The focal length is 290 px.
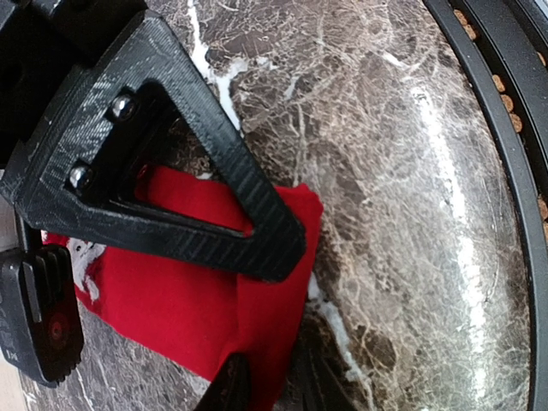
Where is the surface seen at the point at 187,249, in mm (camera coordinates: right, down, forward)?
(-21, 11, 76)

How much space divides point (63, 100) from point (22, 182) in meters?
0.024

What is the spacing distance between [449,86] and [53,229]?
0.448 feet

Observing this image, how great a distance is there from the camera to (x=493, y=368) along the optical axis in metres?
0.070

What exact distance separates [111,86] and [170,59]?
0.052 feet

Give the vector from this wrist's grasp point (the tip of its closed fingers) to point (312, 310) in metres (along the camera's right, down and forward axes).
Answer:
(0.014, -0.015, 0.008)

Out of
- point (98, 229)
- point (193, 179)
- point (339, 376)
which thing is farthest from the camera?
point (193, 179)

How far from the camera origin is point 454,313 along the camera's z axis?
0.260 feet

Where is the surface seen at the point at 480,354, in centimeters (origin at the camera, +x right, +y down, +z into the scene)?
(7.3, 5.0, 7.3)

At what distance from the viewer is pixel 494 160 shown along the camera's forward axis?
3.15 inches

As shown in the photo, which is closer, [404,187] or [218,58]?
[404,187]

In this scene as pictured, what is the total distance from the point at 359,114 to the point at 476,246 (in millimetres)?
63

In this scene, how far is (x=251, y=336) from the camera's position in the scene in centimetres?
8.7

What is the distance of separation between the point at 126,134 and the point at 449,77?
112 millimetres

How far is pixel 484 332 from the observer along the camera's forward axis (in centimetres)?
7.4

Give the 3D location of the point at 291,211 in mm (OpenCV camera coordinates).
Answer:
(7, 1, 81)

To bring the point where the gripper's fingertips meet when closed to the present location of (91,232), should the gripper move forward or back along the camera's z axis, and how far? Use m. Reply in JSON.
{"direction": "back", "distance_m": 0.023}

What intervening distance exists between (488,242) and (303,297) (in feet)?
0.215

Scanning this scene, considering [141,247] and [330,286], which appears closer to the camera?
[141,247]

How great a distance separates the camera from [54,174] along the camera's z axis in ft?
0.198

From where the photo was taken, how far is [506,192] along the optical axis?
0.254ft

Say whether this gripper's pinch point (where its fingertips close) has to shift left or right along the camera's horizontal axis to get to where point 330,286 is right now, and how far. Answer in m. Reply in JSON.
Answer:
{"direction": "right", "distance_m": 0.019}

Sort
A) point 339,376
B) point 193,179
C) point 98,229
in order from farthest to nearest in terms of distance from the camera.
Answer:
point 193,179 → point 339,376 → point 98,229

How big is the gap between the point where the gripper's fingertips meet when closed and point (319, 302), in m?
0.026

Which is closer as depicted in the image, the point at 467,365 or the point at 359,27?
the point at 467,365

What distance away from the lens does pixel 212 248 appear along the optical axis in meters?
0.078

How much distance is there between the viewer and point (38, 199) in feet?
0.198
